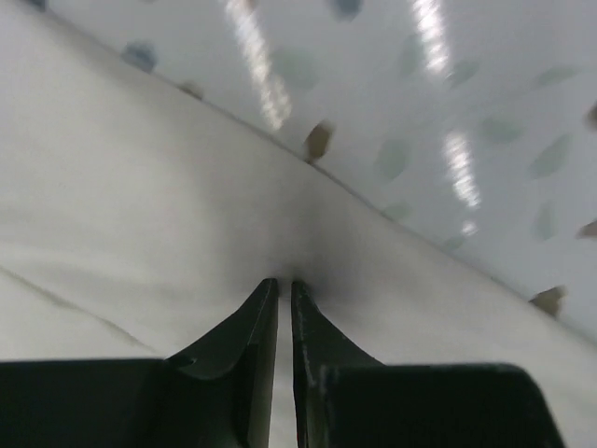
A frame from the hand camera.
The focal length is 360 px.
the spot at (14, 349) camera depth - 18 cm
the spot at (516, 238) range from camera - 14 cm
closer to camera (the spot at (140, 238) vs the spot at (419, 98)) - the spot at (419, 98)
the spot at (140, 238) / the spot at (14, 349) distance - 10 cm
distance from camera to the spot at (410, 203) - 13 cm
